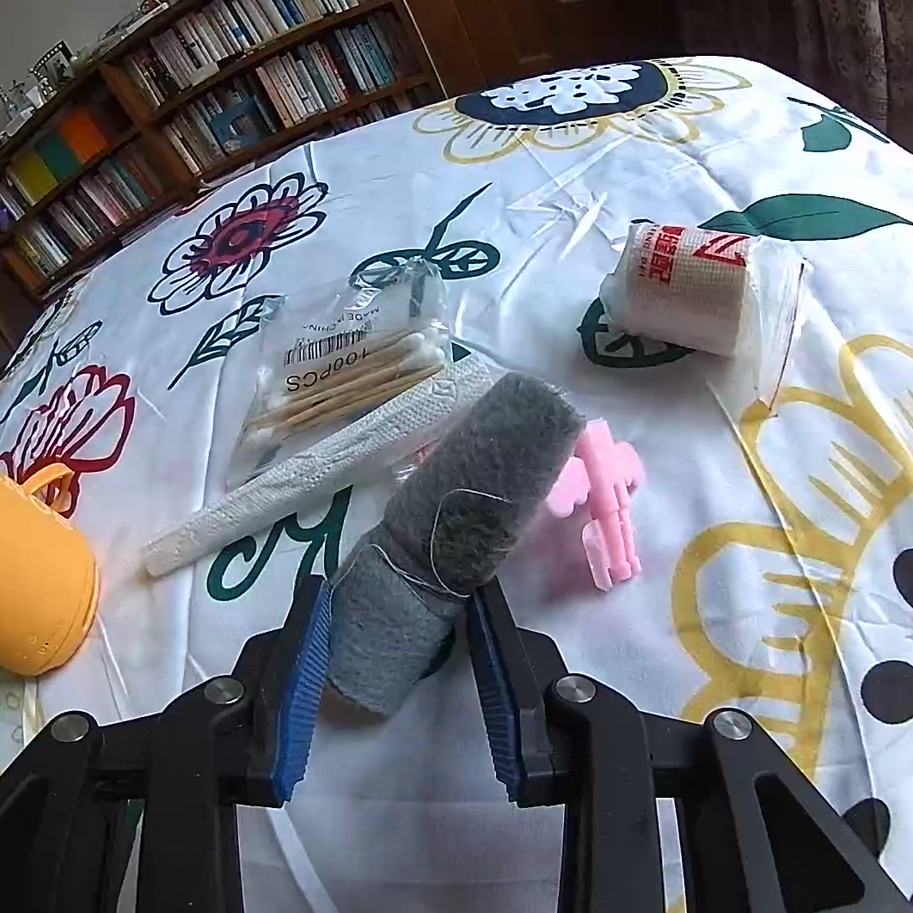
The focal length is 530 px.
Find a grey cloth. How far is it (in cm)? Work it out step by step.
Pixel: (455, 519)
Endpoints: (389, 501), (493, 574)
Span in the image = sqrt((493 - 389)^2 + (574 - 501)^2) = 127 px
True span: about 2.8 cm
Distance = focal length * true span / span in the image = 530 * 2.8 / 127 = 11.7 cm
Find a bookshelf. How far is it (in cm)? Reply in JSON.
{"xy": [297, 45], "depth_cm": 110.6}
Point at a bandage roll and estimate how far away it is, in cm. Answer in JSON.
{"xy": [680, 282], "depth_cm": 12.7}
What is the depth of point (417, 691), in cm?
12.2
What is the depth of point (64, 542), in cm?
17.3
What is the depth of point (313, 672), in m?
0.096
